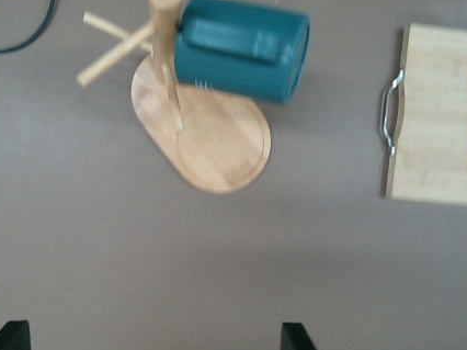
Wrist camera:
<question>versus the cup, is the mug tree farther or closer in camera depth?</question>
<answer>farther</answer>
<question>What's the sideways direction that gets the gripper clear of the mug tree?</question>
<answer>left</answer>
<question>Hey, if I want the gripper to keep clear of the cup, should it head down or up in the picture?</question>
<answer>down</answer>
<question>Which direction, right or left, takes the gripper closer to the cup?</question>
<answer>right</answer>
